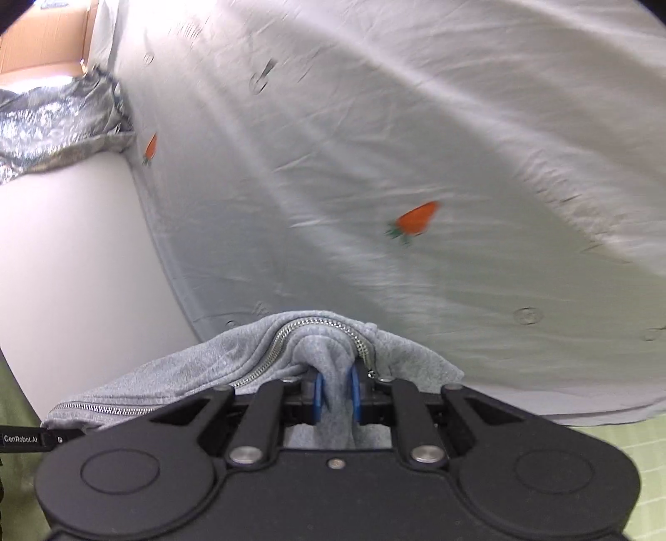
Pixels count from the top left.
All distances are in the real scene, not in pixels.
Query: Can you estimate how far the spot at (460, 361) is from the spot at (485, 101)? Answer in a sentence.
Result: The segment joining the spot at (485, 101) and the spot at (460, 361) has a length of 34.1 centimeters.
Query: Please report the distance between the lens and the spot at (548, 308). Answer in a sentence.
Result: The spot at (548, 308) appears at a camera distance of 32.2 centimeters.
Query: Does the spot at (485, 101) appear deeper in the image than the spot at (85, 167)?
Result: No.
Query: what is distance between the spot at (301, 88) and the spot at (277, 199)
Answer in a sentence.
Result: The spot at (301, 88) and the spot at (277, 199) sit about 16.2 centimeters from each other.
